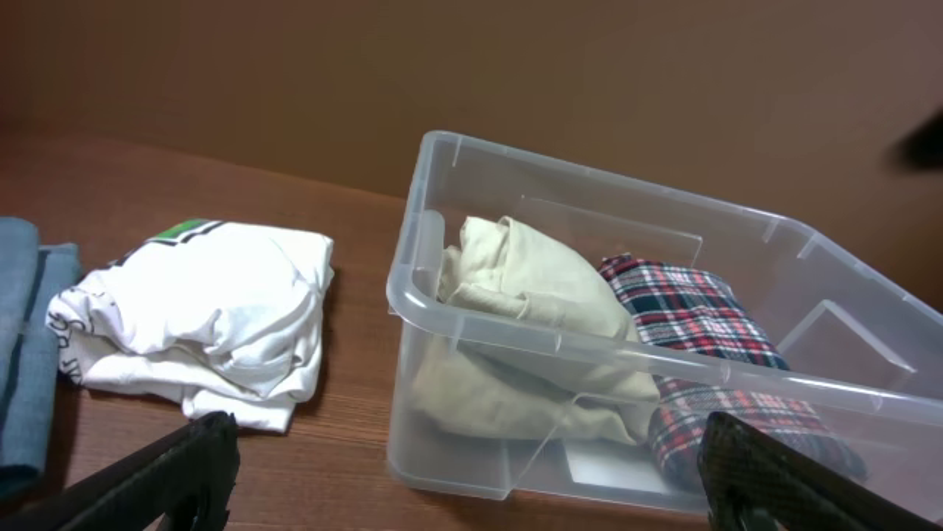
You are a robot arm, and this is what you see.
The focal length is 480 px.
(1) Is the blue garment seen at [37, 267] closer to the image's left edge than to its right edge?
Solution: yes
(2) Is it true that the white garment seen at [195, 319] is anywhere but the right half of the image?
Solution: yes
